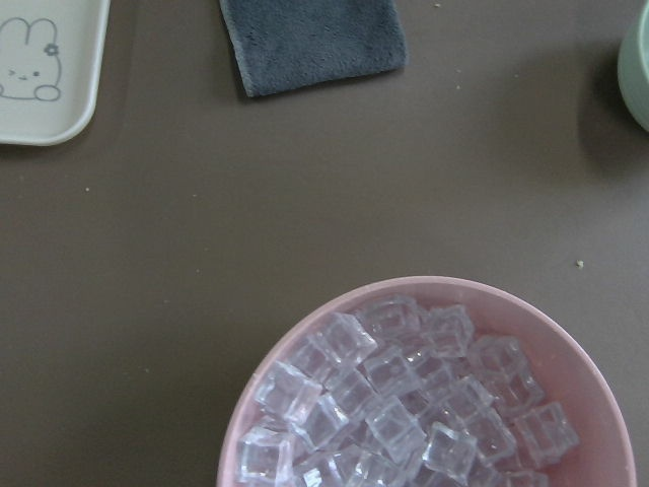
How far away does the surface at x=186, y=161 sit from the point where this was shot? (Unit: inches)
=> 13.2 in
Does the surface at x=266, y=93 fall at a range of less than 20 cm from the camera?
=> no
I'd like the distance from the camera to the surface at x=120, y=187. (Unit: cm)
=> 33.0 cm
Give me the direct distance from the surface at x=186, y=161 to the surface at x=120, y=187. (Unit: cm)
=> 4.9 cm
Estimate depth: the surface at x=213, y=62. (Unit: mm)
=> 346 mm
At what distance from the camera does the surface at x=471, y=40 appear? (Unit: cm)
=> 35.8 cm
